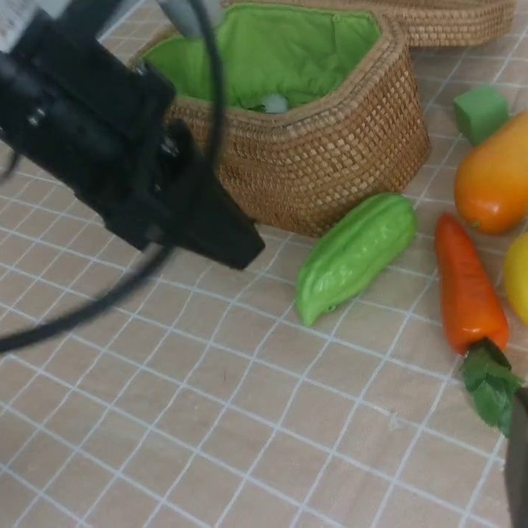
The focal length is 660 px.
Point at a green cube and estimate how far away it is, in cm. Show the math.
Location: (480, 112)
Opposite edges: (457, 128), (501, 95)
Apparent size = sqrt((501 - 457)^2 + (128 - 95)^2) = 55 px
Actual size ≈ 4.6 cm
Depth = focal length * actual size / apparent size = 660 * 4.6 / 55 = 55.2 cm
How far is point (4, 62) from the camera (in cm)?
27.0
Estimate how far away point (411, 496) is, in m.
0.406
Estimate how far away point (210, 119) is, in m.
0.523
